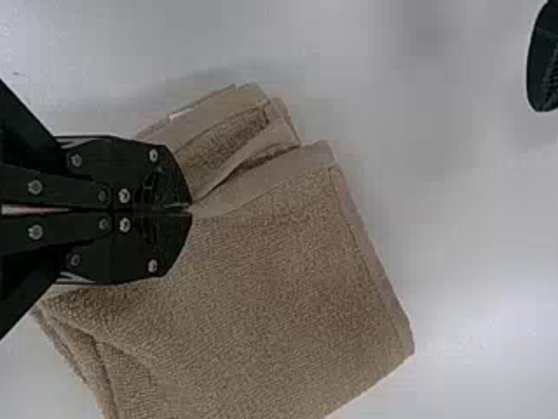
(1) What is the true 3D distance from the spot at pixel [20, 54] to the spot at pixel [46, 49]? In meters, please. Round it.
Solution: 0.04 meters
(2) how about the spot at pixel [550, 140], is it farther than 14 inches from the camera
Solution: yes
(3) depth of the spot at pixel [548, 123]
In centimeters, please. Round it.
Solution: 77 centimeters
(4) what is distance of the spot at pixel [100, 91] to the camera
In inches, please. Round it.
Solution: 28 inches
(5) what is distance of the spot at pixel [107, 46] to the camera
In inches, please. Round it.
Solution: 27 inches
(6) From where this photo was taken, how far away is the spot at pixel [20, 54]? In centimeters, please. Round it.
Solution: 69 centimeters
